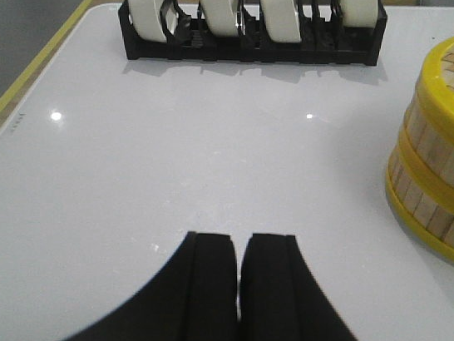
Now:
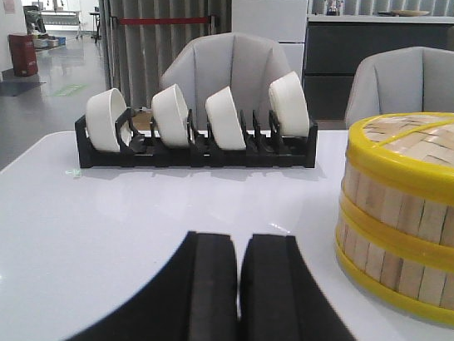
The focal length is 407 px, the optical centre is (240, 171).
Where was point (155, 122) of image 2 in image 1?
[201, 8]
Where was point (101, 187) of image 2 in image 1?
[149, 86]
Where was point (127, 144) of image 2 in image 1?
[173, 32]
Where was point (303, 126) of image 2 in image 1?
[370, 17]
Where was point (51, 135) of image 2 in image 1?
[97, 9]
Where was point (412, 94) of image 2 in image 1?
out of view
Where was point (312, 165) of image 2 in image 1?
[373, 63]
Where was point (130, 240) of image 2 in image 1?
[182, 157]
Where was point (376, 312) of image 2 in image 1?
[417, 256]
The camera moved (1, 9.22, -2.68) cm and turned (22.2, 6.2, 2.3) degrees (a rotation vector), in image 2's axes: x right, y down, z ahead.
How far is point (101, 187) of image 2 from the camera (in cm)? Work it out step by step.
Match in image 1: (149, 86)
Lens distortion: small
Without the rotation = (149, 86) rotated by (-22.2, -6.2, -2.3) degrees = (101, 250)
Shift in y = 250 - 187 = 63 px
Pixels from centre = 250 - 171 = 79 px
Depth = (focal length * move down - pixels from centre * move ahead) / shift = (407 * 9.22 - 79 * (-2.68)) / 63 = (3752.54 - (-211.72)) / 63 = 3964.26 / 63 = 62.9 cm
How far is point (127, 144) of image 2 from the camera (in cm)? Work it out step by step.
Match in image 1: (173, 32)
Lens distortion: small
Without the rotation = (173, 32) rotated by (-22.2, -6.2, -2.3) degrees = (129, 197)
Shift in y = 197 - 144 = 53 px
Pixels from centre = 197 - 171 = 26 px
Depth = (focal length * move down - pixels from centre * move ahead) / shift = (407 * 9.22 - 26 * (-2.68)) / 53 = (3752.54 - (-69.68)) / 53 = 3822.22 / 53 = 72.1 cm
